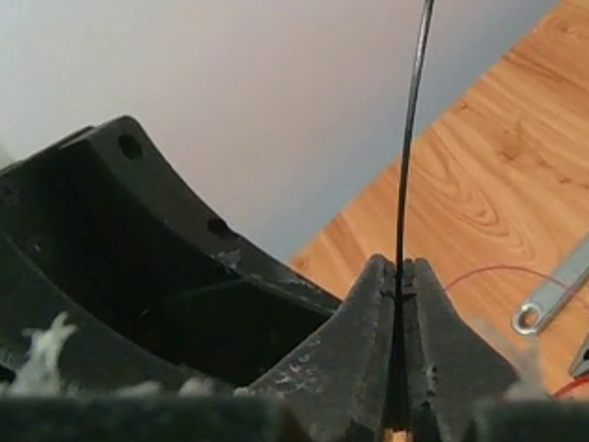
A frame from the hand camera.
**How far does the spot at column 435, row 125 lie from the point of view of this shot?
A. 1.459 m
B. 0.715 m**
B. 0.715 m

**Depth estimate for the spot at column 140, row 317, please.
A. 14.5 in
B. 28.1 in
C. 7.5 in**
C. 7.5 in

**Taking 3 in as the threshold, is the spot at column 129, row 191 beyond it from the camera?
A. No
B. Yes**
B. Yes

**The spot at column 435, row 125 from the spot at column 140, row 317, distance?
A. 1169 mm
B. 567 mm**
B. 567 mm

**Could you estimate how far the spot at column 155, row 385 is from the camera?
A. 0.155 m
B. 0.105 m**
A. 0.155 m

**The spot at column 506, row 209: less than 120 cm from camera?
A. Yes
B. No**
A. Yes

